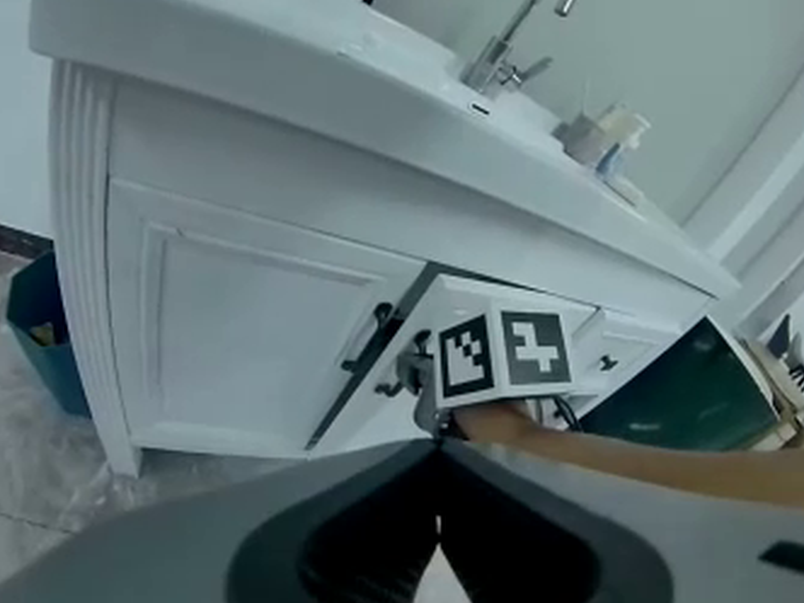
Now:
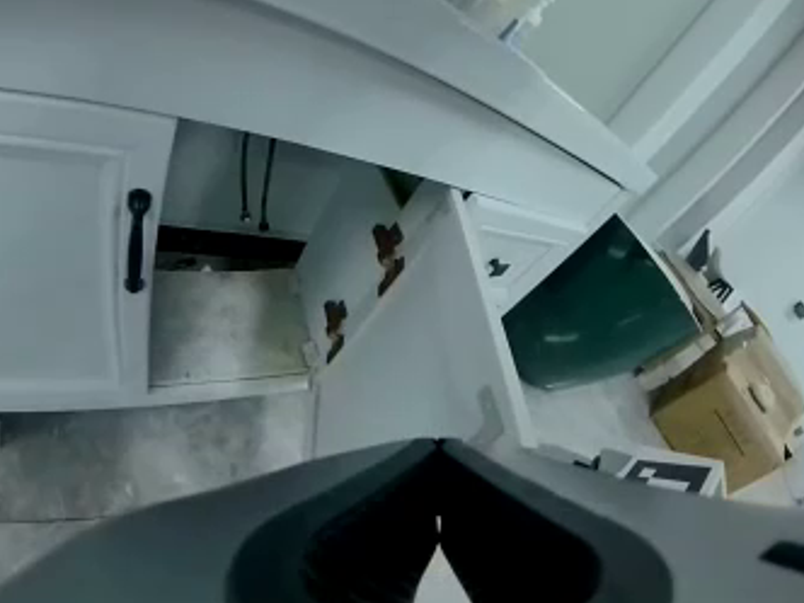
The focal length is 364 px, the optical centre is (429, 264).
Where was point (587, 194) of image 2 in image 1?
[682, 304]
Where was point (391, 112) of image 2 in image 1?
[561, 260]
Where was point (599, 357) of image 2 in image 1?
[680, 446]
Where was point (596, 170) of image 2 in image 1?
[690, 285]
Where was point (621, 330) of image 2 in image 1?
[703, 419]
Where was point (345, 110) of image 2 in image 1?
[534, 260]
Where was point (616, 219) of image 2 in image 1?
[705, 320]
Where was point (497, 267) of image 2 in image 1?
[607, 363]
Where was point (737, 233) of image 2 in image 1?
out of view
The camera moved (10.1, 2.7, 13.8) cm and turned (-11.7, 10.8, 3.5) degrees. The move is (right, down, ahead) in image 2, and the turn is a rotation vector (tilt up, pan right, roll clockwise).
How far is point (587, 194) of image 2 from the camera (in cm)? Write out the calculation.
Match in image 1: (682, 304)
Lens distortion: too large to triangulate
Depth ≈ 51.8 cm
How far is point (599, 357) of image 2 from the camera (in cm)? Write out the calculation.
Match in image 1: (680, 446)
Lens distortion: too large to triangulate
Depth ≈ 99.7 cm
